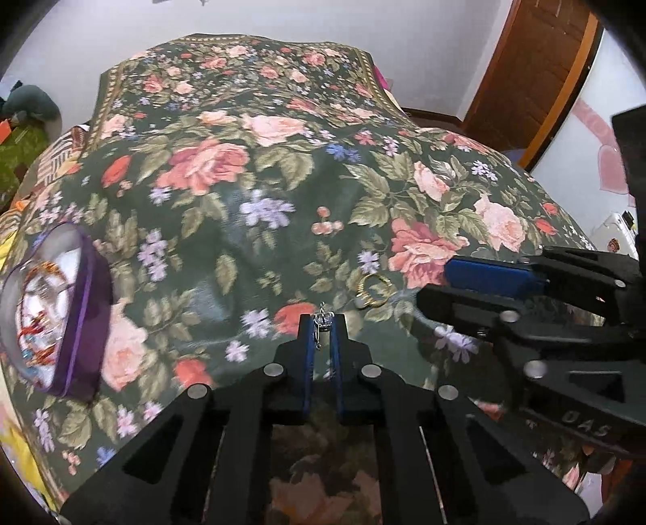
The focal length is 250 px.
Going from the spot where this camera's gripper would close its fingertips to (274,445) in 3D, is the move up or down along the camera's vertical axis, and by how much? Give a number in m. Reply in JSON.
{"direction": "down", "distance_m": 0.048}

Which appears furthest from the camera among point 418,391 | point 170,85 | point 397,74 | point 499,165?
point 397,74

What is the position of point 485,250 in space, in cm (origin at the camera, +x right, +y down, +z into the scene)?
(10.9, -0.7, 14.3)

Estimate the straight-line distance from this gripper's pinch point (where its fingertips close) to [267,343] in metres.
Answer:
0.032

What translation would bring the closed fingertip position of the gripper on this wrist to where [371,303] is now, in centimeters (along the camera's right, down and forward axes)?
(2.7, -1.1, 0.7)

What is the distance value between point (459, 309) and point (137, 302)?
0.159 meters

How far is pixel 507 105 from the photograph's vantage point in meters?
1.148

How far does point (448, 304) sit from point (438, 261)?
65 millimetres

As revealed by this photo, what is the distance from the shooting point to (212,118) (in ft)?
0.556

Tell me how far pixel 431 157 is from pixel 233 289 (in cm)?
19.0

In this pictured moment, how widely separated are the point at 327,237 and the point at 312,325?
0.185 feet

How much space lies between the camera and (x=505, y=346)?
0.062 m

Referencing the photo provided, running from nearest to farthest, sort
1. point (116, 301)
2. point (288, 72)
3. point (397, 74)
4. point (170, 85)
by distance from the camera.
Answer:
point (116, 301) → point (170, 85) → point (288, 72) → point (397, 74)

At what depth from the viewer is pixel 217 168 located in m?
0.137

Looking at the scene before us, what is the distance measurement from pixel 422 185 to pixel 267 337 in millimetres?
148

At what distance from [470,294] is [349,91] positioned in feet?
1.987

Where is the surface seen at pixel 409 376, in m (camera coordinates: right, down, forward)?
(0.045, 0.061, 0.115)

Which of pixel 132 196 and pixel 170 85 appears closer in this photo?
pixel 132 196

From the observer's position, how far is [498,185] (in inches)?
6.42

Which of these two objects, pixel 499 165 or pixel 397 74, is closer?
pixel 499 165

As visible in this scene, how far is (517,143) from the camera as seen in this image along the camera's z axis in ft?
3.908

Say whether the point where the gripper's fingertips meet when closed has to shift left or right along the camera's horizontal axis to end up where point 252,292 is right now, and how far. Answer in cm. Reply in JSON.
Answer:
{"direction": "left", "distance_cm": 3.7}

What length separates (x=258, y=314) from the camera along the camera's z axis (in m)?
0.123

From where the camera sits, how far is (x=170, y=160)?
0.134 m

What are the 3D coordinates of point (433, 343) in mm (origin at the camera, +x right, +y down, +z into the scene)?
(63, 47, 127)

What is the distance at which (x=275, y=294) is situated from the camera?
0.421 feet
